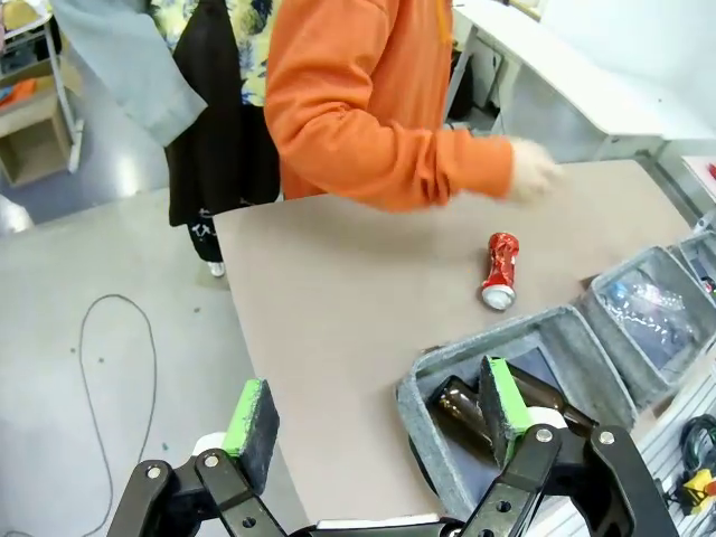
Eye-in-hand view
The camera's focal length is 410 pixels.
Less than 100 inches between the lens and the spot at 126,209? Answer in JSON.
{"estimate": true}

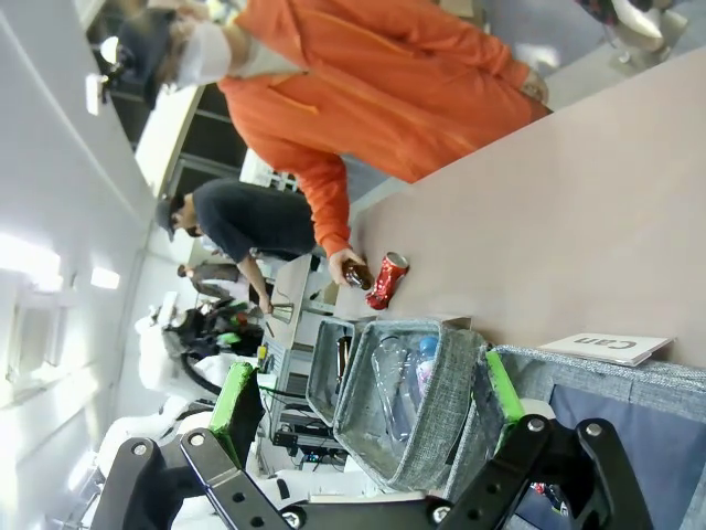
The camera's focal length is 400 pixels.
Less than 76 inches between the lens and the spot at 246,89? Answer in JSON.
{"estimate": true}

